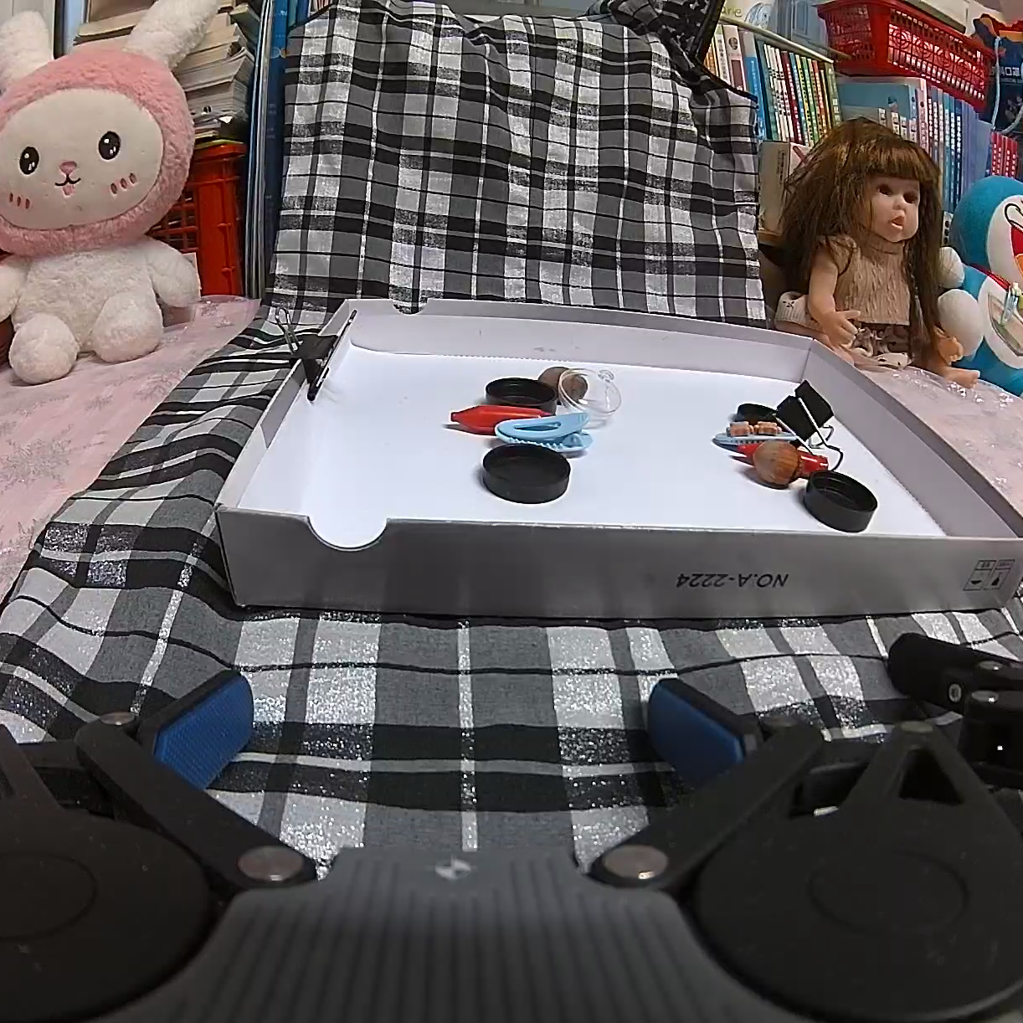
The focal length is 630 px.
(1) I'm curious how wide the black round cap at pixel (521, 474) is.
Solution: about 3.3 cm
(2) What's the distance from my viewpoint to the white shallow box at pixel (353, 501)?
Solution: about 22.1 cm
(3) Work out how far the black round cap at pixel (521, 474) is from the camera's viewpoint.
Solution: about 22.9 cm
